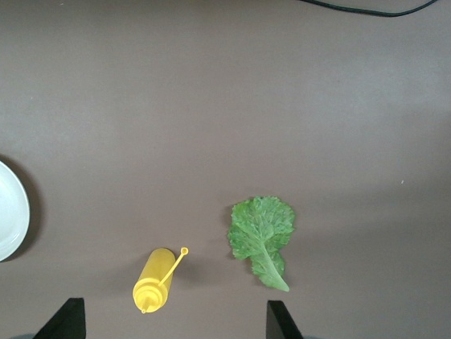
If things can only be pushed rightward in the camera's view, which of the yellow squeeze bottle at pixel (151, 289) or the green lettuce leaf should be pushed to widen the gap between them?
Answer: the green lettuce leaf
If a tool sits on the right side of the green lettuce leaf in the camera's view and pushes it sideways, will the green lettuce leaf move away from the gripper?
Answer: no
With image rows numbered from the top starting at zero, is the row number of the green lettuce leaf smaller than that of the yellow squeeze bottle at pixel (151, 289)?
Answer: yes
